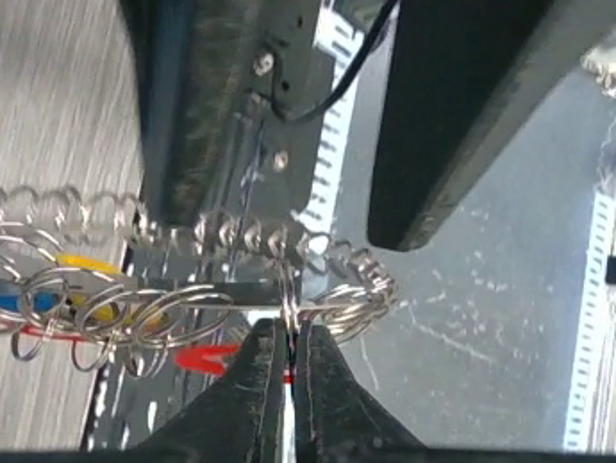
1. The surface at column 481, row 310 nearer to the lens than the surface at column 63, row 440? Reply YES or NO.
NO
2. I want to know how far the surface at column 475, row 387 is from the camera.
The distance from the camera to the surface at column 475, row 387 comes out to 537 millimeters.
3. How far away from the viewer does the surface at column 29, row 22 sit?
In camera coordinates, the surface at column 29, row 22 has a depth of 311 millimeters.
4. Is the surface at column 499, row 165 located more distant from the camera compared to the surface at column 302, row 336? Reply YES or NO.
YES
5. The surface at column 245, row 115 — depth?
The distance from the camera to the surface at column 245, row 115 is 390 millimeters.
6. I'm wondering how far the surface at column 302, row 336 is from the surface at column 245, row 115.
Straight-line distance, the surface at column 245, row 115 to the surface at column 302, row 336: 276 millimeters.
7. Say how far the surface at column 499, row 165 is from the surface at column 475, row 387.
The actual distance between the surface at column 499, row 165 and the surface at column 475, row 387 is close to 175 millimeters.
